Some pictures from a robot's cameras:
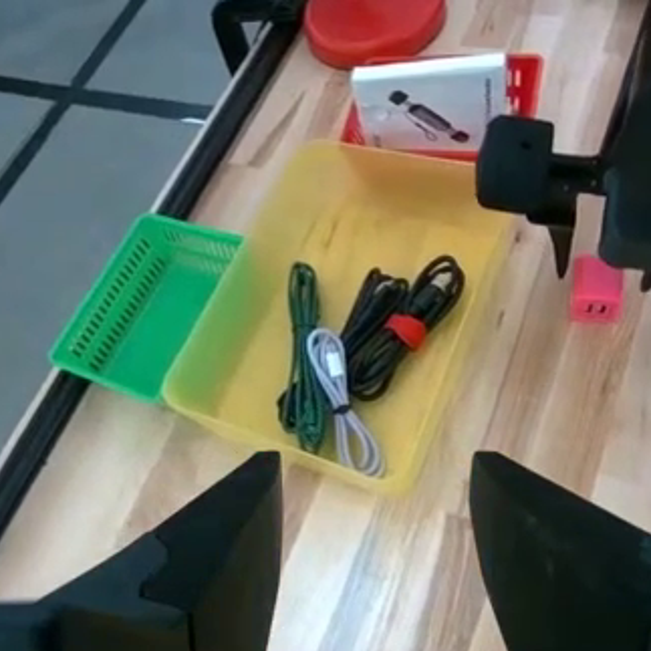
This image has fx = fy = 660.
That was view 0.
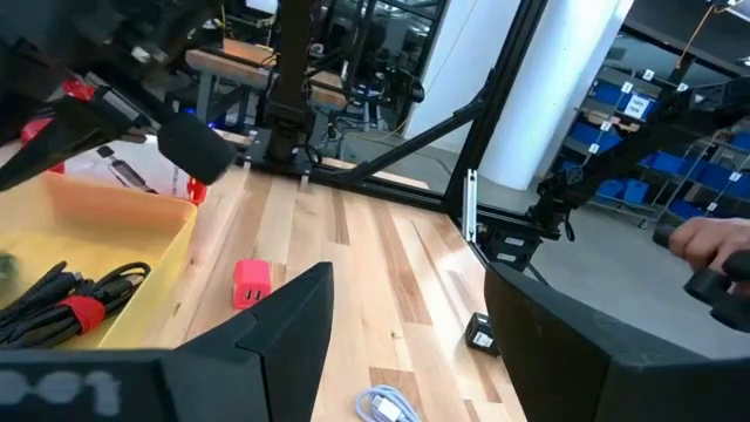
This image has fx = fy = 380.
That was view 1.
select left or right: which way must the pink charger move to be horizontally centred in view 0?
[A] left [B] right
A
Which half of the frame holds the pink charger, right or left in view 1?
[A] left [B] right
A
